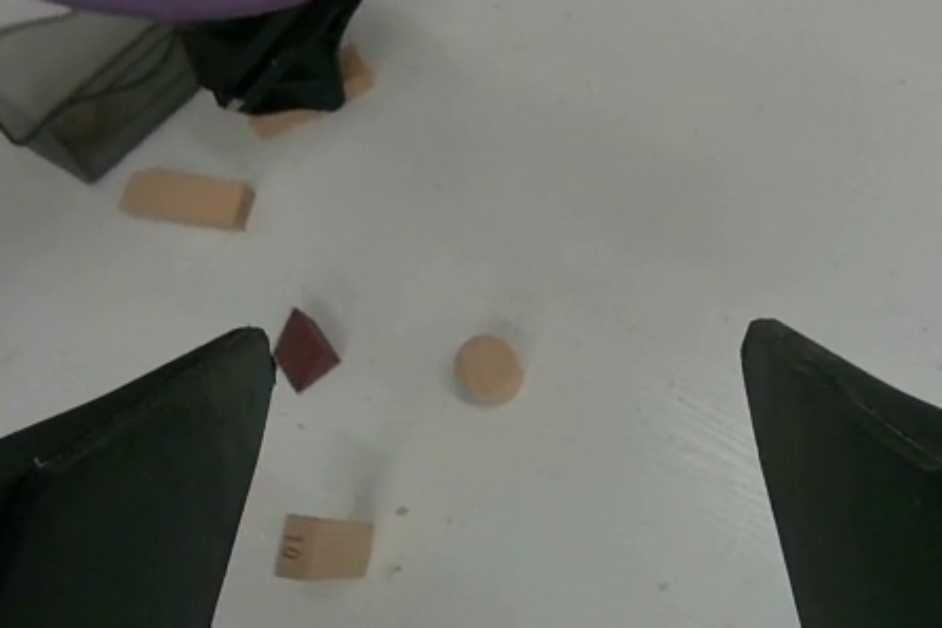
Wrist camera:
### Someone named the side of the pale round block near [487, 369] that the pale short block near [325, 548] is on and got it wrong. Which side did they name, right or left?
right

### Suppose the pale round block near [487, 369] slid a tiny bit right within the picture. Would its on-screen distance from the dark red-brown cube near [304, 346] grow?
yes

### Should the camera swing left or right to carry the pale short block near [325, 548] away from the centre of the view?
right

